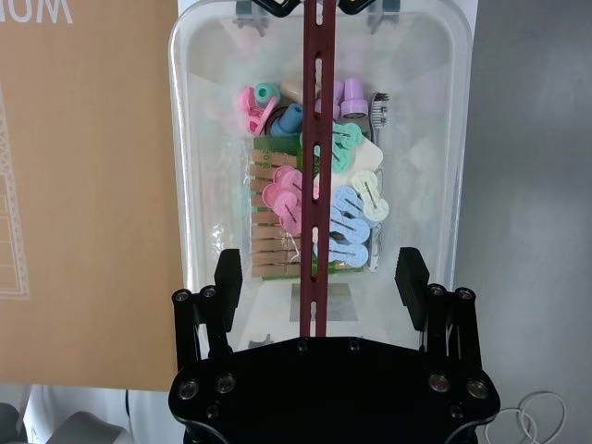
**Is it point (119, 76) or point (505, 326) that's closer to the camera? Reply in plain English.**
It looks like point (119, 76) is nearer.

**Point (308, 419) closer than the basket located at (182, 185)?**
Yes.

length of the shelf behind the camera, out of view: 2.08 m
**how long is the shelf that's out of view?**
2.08 m

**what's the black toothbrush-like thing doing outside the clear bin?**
it's actually inside the bin

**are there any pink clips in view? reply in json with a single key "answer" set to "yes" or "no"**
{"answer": "yes"}

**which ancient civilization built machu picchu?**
machu picchu was built by the inca in the 15th century.

**From where the camera is, is point (204, 216) the more distant one compared to point (527, 144)?**
No.

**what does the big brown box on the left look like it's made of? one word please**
cardboard

